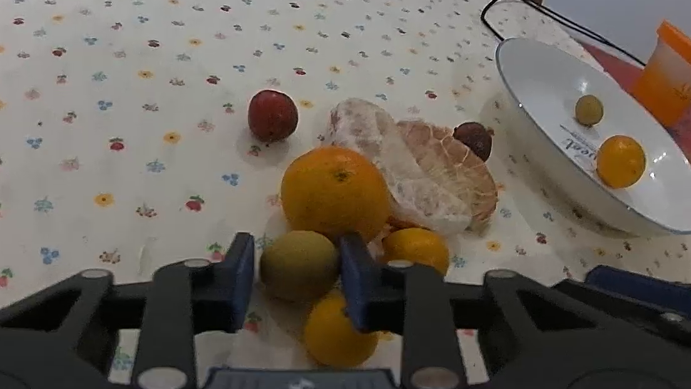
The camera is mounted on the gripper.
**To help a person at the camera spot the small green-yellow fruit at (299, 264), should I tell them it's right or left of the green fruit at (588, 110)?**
left

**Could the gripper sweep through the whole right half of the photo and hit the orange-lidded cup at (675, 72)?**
yes

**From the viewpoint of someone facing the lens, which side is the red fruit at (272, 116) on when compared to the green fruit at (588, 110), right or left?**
right

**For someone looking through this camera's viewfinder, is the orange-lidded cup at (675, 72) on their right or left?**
right

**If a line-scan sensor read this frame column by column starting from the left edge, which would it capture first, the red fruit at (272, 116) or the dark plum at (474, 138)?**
the red fruit

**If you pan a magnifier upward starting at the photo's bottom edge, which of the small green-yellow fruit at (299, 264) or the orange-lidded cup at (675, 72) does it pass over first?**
the small green-yellow fruit

